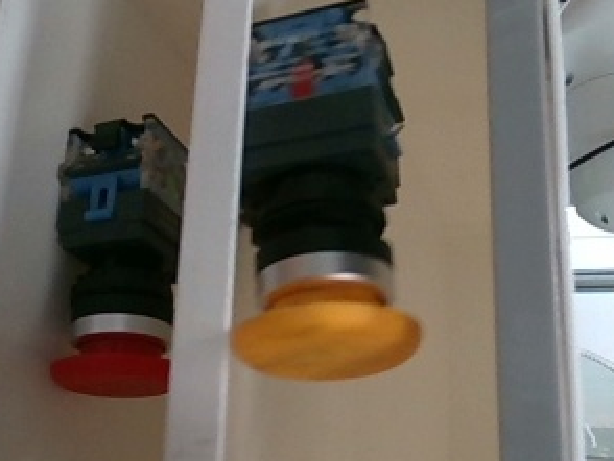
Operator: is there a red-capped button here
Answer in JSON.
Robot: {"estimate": true}
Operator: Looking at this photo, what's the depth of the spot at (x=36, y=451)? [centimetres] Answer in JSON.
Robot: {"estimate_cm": 20.2}
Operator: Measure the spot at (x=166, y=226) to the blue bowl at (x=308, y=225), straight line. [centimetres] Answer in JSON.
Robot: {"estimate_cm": null}
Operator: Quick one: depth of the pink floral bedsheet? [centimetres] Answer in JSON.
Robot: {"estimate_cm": null}
